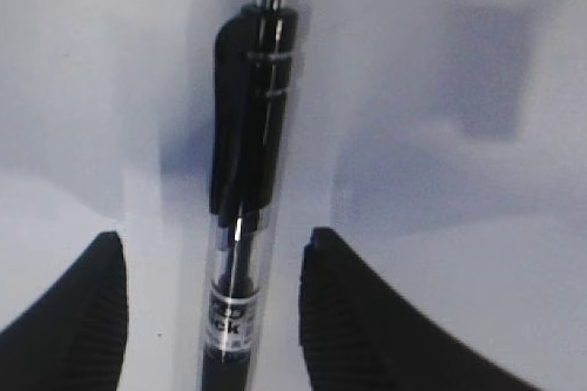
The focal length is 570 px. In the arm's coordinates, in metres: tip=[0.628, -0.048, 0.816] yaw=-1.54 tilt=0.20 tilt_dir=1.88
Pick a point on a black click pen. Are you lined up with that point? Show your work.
Black click pen: pixel (255, 41)
Going straight down, the gripper lands at: (215, 223)
Gap right in the picture ~ 0.007 m
Gap up in the picture ~ 0.042 m
Picture right, in the arm's axes = (cos(yaw), sin(yaw)) = (cos(-1.54), sin(-1.54)) = (0.031, -1.000)
Picture up, in the arm's axes = (-sin(yaw), cos(yaw)) = (1.000, 0.031)
Move = gap right * picture right + gap up * picture up = 0.007 * (0.031, -1.000) + 0.042 * (1.000, 0.031) = (0.042, -0.006) m
Goal = tip + move = (0.628, -0.048) + (0.042, -0.006) = (0.670, -0.054) m
Length of the move = sqrt(0.042**2 + (-0.006)**2) = 0.042 m
Lined up (within 0.02 m)? 0.042 >= 0.02, so no
